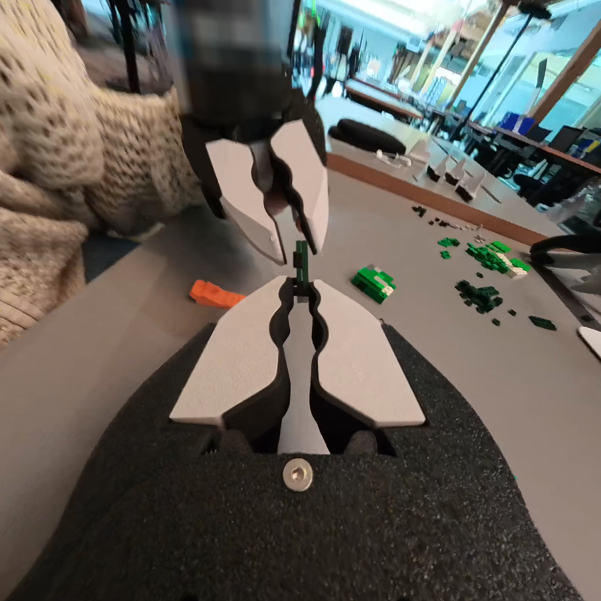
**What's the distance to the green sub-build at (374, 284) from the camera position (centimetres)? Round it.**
About 27 centimetres

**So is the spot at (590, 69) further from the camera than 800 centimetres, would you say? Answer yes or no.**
No

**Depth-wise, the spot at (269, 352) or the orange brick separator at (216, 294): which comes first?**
The spot at (269, 352)

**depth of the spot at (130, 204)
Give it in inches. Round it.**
About 10 inches

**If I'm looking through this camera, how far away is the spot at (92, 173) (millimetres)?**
About 202 millimetres

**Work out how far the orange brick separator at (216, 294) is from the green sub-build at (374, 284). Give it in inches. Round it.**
About 6 inches

